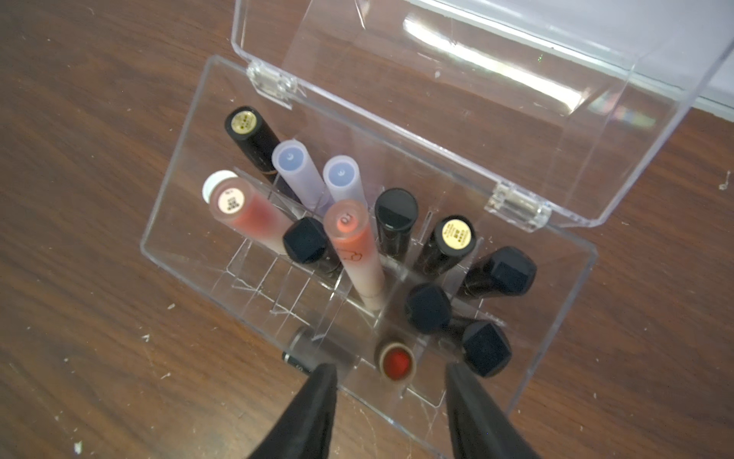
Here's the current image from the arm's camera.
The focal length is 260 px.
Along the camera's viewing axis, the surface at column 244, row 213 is 113 millimetres out.
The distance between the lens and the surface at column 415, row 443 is 166 millimetres.
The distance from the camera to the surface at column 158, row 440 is 168 millimetres.
